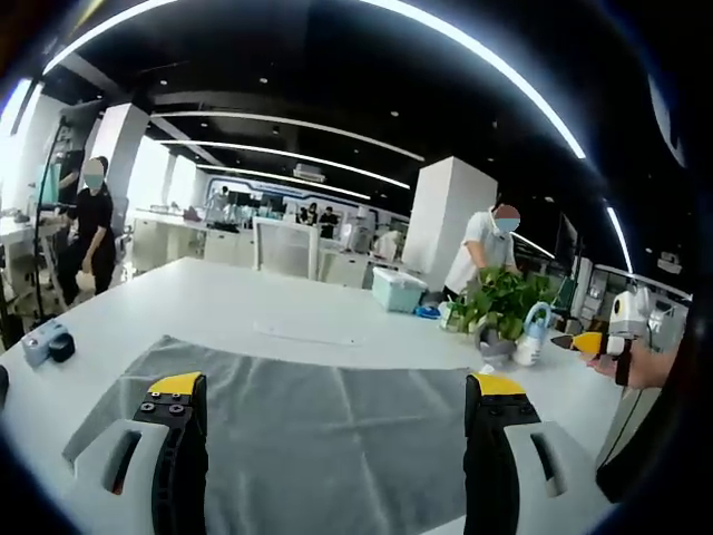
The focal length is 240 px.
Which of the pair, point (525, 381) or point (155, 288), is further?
point (155, 288)

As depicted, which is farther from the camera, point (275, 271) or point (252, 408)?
point (275, 271)

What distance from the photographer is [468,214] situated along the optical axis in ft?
10.287

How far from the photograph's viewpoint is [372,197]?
6060 mm

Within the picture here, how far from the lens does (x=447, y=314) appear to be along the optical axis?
0.798 meters

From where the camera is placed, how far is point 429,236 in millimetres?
3391

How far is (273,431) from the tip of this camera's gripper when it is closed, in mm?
203

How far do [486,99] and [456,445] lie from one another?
9.311ft

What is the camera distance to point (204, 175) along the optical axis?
219.18 inches

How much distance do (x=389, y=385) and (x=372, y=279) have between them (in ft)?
8.420

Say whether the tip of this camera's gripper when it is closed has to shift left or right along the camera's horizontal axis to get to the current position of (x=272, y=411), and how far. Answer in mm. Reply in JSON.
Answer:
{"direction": "left", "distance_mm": 96}

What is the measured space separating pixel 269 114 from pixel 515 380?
14.267 feet

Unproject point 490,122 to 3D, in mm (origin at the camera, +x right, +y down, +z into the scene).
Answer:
(1735, -1769, 1984)

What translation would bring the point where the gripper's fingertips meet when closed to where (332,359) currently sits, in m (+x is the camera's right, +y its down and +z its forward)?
(-0.023, 0.130, 0.336)

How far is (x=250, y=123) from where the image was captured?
3.592 m

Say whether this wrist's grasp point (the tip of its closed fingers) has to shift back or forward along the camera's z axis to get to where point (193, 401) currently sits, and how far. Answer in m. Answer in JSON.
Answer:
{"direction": "back", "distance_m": 0.053}

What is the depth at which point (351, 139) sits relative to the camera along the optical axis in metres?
3.809

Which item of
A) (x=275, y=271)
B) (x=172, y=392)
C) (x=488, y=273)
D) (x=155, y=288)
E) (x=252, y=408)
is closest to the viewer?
(x=172, y=392)

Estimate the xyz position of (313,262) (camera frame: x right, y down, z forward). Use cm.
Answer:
(-16.3, -4.5, 122.9)

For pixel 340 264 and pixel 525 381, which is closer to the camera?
pixel 525 381

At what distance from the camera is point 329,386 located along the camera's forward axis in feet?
1.194

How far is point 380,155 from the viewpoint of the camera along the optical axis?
4215 mm

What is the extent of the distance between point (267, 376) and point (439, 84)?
278.4 cm

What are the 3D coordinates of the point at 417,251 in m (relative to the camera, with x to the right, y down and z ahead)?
(1.162, -0.316, 3.664)

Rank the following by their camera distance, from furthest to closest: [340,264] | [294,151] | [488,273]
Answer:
1. [294,151]
2. [340,264]
3. [488,273]

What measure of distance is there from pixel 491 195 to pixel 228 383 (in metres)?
4.062

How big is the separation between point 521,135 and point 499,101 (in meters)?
0.628
